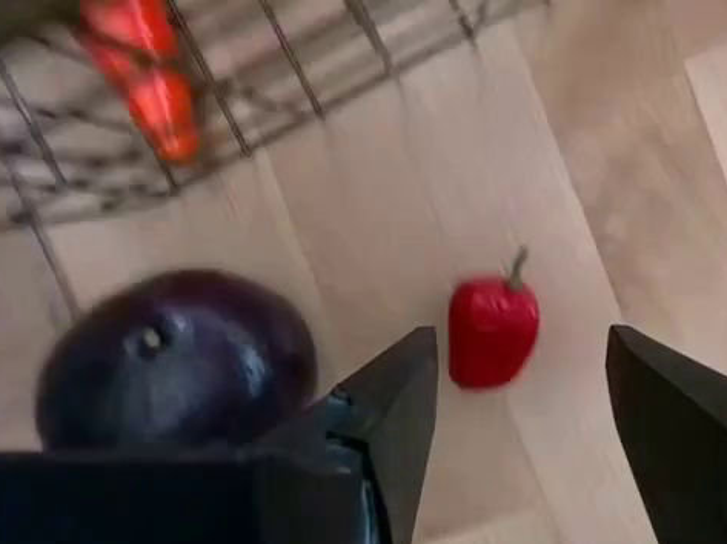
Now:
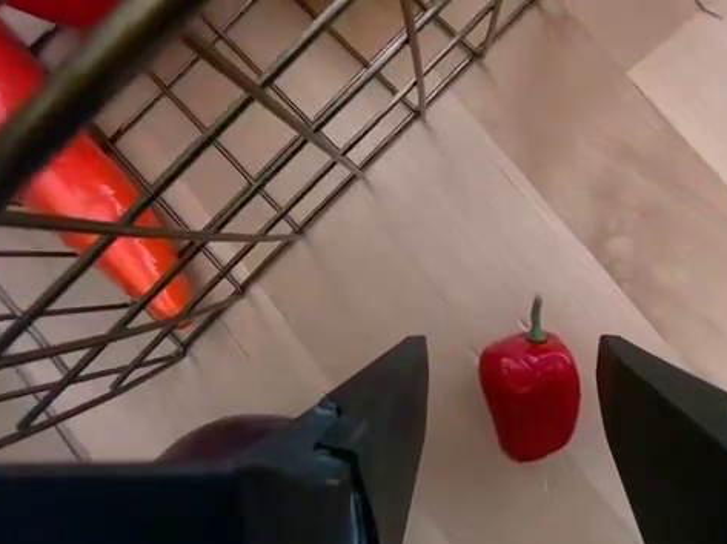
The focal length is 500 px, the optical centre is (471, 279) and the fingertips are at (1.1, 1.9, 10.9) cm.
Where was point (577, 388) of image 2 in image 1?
[533, 339]
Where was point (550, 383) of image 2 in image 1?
[512, 329]
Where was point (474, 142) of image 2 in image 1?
[515, 78]
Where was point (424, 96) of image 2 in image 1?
[483, 17]
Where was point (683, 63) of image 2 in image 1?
out of view
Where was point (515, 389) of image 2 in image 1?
[478, 326]
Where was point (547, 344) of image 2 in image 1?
[521, 295]
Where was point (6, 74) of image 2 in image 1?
out of view
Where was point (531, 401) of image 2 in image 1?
[489, 340]
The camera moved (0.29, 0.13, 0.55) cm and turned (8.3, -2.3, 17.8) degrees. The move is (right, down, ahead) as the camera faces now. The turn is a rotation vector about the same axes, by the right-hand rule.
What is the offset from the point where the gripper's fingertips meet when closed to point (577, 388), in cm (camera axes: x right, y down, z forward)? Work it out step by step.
Same point in image 1: (533, 339)
Lens distortion: small
With the camera's turn undone = (533, 339) rotated by (-8.3, 2.3, -17.8) degrees = (582, 388)
Shift in x = 582 - 577 = 5 px, too small to triangulate
Depth ≈ 13.6 cm
Right of the camera = (x - centre x) * depth / focal length = (577 - 471) * 13.6 / 500 = 2.9 cm
Down from the camera = (y - centre y) * depth / focal length = (388 - 279) * 13.6 / 500 = 3.0 cm
Offset = (right, down, depth) - fingertips = (2.9, 3.0, 13.6) - (1.1, 1.9, 10.9) = (1.8, 1.1, 2.7) cm
If I closed now, would that point be between the fingertips? no
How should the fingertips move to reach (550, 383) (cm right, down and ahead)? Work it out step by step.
Same point in image 1: (512, 329)
Lens distortion: small
With the camera's turn undone = (512, 329) rotated by (-8.3, 2.3, -17.8) degrees = (558, 384)
Shift in x = 558 - 550 = 8 px, too small to triangulate
Depth ≈ 13.4 cm
Right of the camera = (x - centre x) * depth / focal length = (550 - 471) * 13.4 / 500 = 2.1 cm
Down from the camera = (y - centre y) * depth / focal length = (383 - 279) * 13.4 / 500 = 2.8 cm
Offset = (right, down, depth) - fingertips = (2.1, 2.8, 13.4) - (1.1, 1.9, 10.9) = (1.0, 0.9, 2.5) cm
If I closed now, would that point be between the fingertips? no
